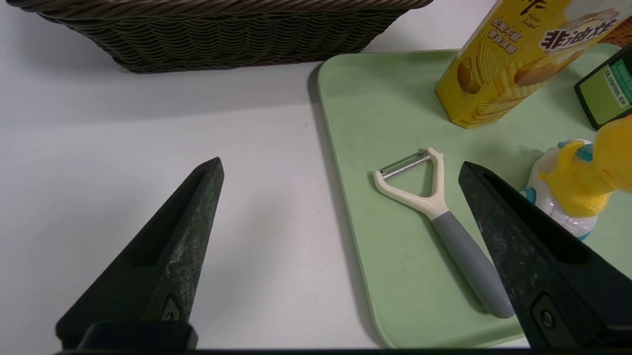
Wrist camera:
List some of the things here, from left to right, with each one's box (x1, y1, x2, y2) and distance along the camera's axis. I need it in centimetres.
1. dark brown wicker basket: [7, 0, 432, 72], 22.8 cm
2. green tray: [318, 44, 632, 348], 30.4 cm
3. gray vegetable peeler: [373, 147, 514, 318], 23.3 cm
4. yellow snack box: [436, 0, 632, 128], 21.9 cm
5. yellow duck toy: [522, 115, 632, 240], 23.8 cm

